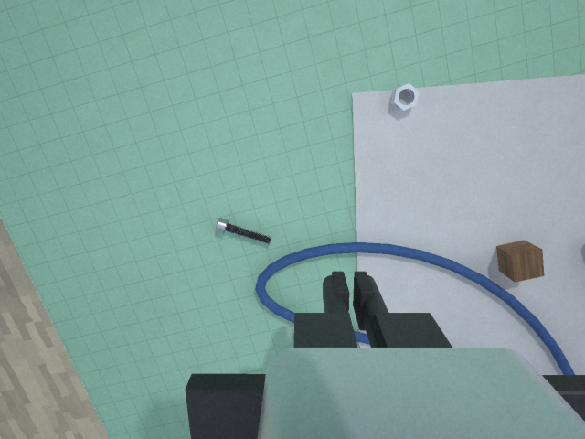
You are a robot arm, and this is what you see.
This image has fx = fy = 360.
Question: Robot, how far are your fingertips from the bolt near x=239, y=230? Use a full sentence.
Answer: The distance from the fingertips to the bolt near x=239, y=230 is 9.9 cm.

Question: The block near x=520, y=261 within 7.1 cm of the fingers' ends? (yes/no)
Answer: no

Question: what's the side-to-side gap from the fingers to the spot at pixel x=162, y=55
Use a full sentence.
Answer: Compared with the fingertips, the spot at pixel x=162, y=55 sits off to the side by 10.0 cm to the left.

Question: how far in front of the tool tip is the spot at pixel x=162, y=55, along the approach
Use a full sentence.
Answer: Counting only the direction the gripper points, the spot at pixel x=162, y=55 is ahead of the jaw tips by 8.9 cm.

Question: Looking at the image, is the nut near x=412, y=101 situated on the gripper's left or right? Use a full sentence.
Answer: The nut near x=412, y=101 is positioned to the gripper's right.

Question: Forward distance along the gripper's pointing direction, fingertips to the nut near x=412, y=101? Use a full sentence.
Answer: Along the gripper's pointing direction, the nut near x=412, y=101 lies ahead of the fingertips by 8.1 cm.

